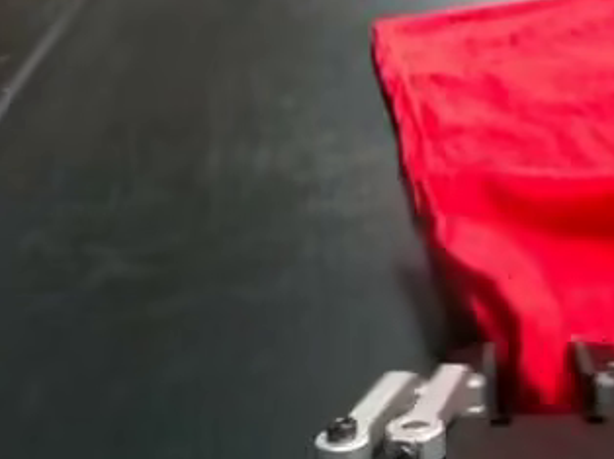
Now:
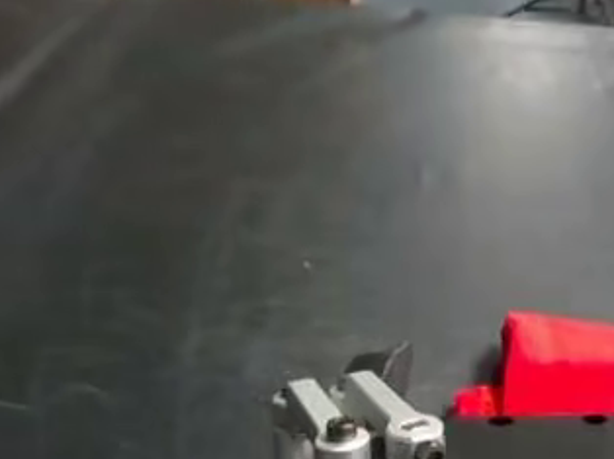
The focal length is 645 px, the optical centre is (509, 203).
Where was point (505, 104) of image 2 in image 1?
out of view
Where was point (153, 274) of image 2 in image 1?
[180, 135]
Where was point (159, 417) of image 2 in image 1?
[203, 205]
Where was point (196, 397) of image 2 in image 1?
[226, 191]
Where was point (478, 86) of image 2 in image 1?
out of view
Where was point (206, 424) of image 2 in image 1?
[236, 204]
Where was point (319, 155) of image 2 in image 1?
[290, 44]
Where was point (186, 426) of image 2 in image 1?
[223, 207]
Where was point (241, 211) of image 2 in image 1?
[236, 89]
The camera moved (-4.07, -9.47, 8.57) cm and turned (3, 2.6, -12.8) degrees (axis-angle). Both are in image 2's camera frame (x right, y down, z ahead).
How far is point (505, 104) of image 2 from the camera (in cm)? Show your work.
In image 1: out of view, so can't triangulate
Depth by eye ≈ 43.7 cm
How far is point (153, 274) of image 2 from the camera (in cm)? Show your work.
In image 1: (180, 135)
Lens distortion: small
With the camera's turn undone = (180, 135) rotated by (-3, -2.6, 12.8) degrees = (165, 92)
Shift in y = 92 - 274 = -182 px
Pixels from centre = 92 - 203 = -111 px
Depth = (focal length × move down - pixels from centre × move ahead) / shift = (645 × (-9.47) - (-111) × 8.57) / (-182) = (-6108.15 - (-951.27)) / (-182) = -5156.88 / (-182) = 28.3 cm
